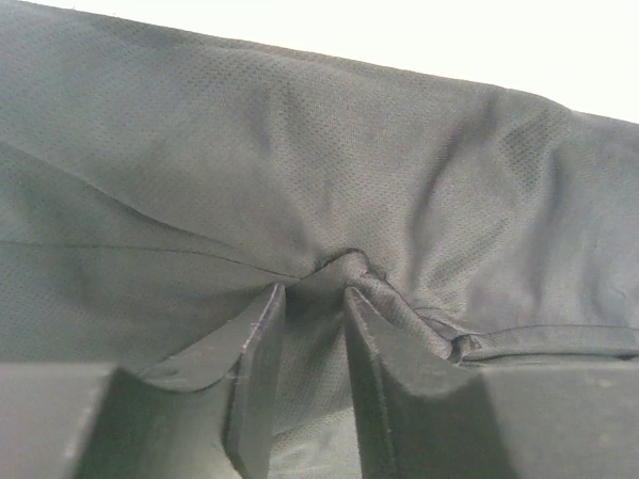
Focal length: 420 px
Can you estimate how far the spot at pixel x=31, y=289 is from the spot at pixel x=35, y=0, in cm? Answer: 8.2
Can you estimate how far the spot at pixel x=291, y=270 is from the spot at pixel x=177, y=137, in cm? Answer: 5.8
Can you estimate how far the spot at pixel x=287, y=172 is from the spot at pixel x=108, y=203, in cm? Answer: 5.4
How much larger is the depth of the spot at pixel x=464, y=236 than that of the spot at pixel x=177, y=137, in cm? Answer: 4.0
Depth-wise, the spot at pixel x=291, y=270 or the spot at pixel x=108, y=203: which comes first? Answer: spot at pixel x=108, y=203
